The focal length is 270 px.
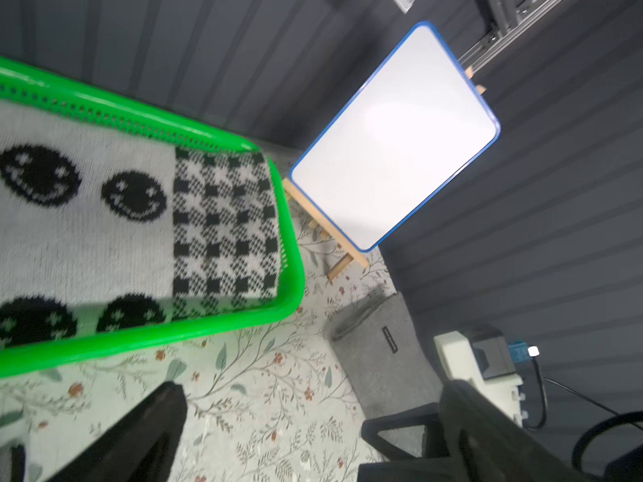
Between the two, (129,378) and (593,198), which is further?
(593,198)

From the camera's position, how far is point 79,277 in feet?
0.821

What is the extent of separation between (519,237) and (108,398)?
0.726 metres

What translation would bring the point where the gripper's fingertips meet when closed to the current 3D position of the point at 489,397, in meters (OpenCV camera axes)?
(0.124, 0.055, 0.105)

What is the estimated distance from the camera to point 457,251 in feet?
2.201

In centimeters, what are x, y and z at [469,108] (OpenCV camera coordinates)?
(22.6, -19.1, 42.5)

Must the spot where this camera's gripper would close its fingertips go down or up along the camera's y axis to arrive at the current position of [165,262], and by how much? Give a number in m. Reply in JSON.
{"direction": "up", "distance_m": 0.027}

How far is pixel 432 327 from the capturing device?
0.724m

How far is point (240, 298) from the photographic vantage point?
1.122 feet

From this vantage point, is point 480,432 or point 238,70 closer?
point 480,432

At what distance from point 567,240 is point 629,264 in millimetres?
86

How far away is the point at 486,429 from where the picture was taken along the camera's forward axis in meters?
0.072

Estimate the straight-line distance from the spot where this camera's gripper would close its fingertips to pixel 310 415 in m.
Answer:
0.376

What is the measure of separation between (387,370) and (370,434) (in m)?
0.270

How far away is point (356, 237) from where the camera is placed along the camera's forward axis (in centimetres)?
51.4

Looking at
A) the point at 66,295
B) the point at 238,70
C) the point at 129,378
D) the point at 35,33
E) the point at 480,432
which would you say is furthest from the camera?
the point at 238,70

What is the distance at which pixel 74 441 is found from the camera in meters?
0.243

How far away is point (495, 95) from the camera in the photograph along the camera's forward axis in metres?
0.600

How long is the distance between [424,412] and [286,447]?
0.224 meters

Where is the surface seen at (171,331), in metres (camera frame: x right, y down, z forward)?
(-0.140, 0.079, 0.245)

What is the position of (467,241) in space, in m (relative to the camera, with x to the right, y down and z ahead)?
(0.343, 0.001, 0.654)

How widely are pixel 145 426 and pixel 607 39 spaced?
0.777 m

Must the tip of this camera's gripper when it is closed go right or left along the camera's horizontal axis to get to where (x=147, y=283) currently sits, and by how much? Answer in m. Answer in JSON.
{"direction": "left", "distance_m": 0.187}

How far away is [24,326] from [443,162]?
0.546 m

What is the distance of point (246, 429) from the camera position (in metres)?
0.345

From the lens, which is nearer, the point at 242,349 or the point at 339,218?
the point at 242,349

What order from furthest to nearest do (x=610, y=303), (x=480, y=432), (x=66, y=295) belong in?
(x=610, y=303) > (x=66, y=295) > (x=480, y=432)
